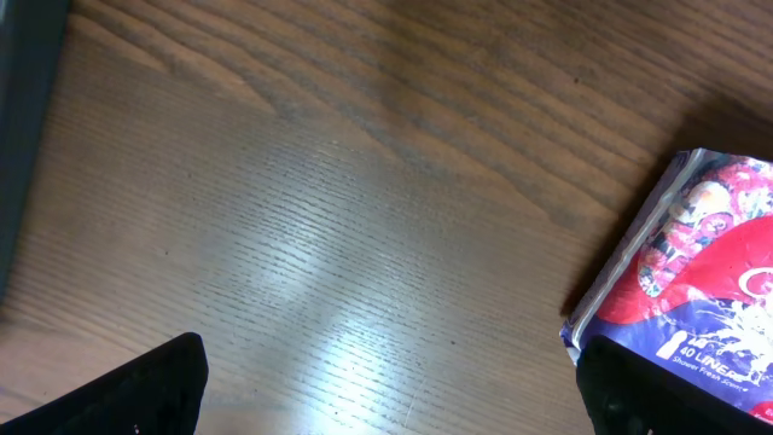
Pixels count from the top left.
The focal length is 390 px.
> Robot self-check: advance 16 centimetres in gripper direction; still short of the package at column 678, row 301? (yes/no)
no
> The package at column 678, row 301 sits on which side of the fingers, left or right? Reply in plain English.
To line up with the package at column 678, row 301, the gripper must shift right.
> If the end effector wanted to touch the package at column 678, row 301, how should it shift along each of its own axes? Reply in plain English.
The fingertips will meet the package at column 678, row 301 after a gripper-frame move of 13.2 centimetres to the right, 3.9 centimetres down and 7.2 centimetres forward.
